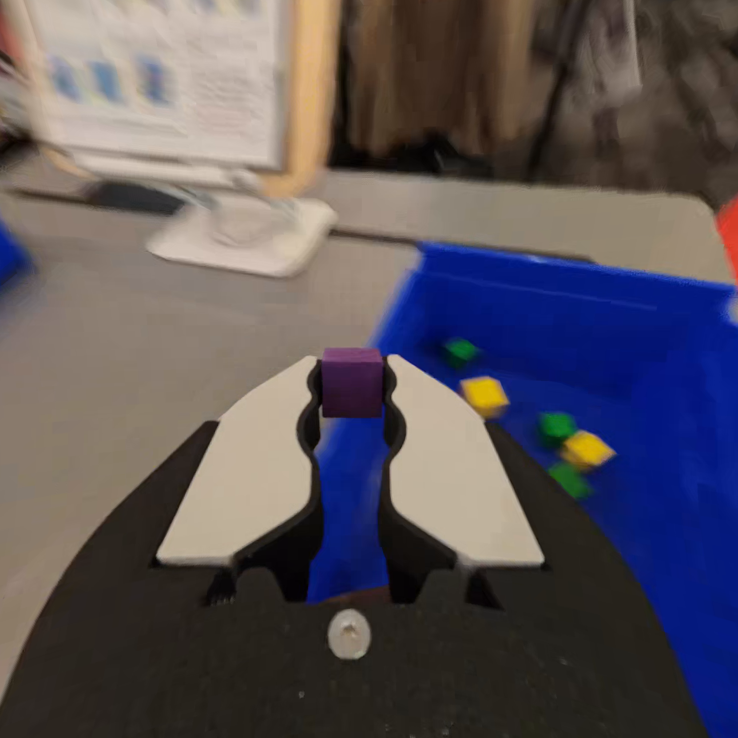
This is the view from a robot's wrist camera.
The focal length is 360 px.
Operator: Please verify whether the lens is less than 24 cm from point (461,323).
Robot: No.
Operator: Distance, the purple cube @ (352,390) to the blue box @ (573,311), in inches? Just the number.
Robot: 9.7
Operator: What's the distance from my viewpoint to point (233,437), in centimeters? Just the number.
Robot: 8.6
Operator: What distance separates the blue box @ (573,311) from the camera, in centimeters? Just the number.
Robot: 29.3
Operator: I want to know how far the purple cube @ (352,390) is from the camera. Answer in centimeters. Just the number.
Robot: 12.0
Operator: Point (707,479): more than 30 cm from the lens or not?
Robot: No.
